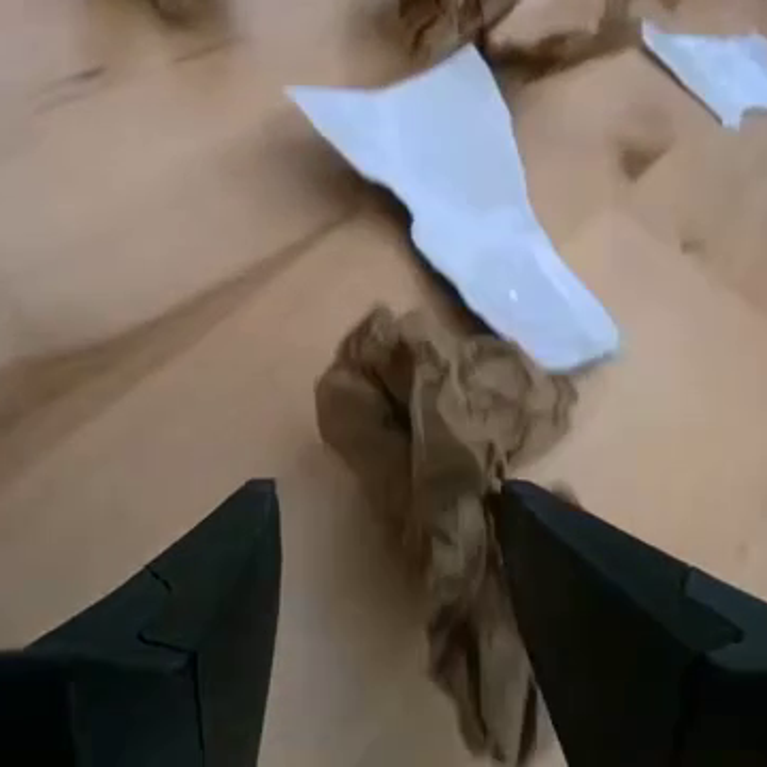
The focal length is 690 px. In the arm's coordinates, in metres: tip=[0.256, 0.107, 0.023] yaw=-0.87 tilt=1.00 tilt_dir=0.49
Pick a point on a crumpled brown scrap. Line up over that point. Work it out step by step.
Crumpled brown scrap: at (442, 437)
Going straight down, the gripper lands at: (336, 580)
Error right in the picture ≈ 0.006 m
Error up in the picture ≈ 0.012 m
Picture right, in the arm's axes = (cos(yaw), sin(yaw)) = (cos(-0.87), sin(-0.87)) = (0.645, -0.764)
Picture up, in the arm's axes = (-sin(yaw), cos(yaw)) = (0.764, 0.645)
Move = error right · picture right + error up · picture up = 0.006 · (0.645, -0.764) + 0.012 · (0.764, 0.645) = (0.013, 0.003) m
New position = tip + move = (0.256, 0.107) + (0.013, 0.003) = (0.269, 0.110) m
Distance to move = √(0.013² + 0.003²) = 0.013 m
Lined up already (within 0.02 m)? 0.013 < 0.02, so yes
